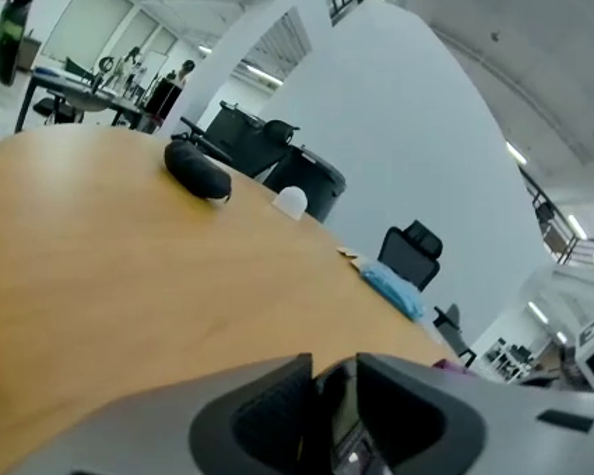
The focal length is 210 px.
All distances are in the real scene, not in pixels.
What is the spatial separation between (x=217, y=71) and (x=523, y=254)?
152.61 inches

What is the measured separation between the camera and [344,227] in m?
2.250

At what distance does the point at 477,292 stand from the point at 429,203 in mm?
1202

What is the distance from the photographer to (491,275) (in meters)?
1.749

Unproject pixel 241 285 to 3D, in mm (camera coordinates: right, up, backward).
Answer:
(-59, -50, -219)

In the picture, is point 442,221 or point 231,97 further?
point 231,97

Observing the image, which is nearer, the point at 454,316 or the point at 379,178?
the point at 454,316

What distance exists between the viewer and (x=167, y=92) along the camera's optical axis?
7.376 ft

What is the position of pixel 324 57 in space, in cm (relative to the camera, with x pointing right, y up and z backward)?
(25.8, 229.4, -224.4)

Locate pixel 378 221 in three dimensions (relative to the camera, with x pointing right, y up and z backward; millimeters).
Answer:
(857, 180, -2133)

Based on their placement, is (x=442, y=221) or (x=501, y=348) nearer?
(x=442, y=221)

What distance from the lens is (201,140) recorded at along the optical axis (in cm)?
96.2

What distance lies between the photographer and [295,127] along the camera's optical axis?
1407 mm

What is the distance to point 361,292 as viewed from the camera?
429 millimetres

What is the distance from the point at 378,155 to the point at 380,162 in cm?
8.4

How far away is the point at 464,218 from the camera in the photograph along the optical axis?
182.5 centimetres

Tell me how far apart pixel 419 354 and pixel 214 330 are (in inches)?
13.77

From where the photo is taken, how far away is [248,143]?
1576 mm

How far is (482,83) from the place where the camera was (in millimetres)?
3134

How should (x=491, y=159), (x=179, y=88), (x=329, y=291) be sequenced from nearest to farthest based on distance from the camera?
(x=329, y=291) < (x=491, y=159) < (x=179, y=88)

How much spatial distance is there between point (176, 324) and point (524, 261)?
10.140ft

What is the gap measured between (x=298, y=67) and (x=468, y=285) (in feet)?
11.206

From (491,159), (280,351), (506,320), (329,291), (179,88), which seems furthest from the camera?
(506,320)
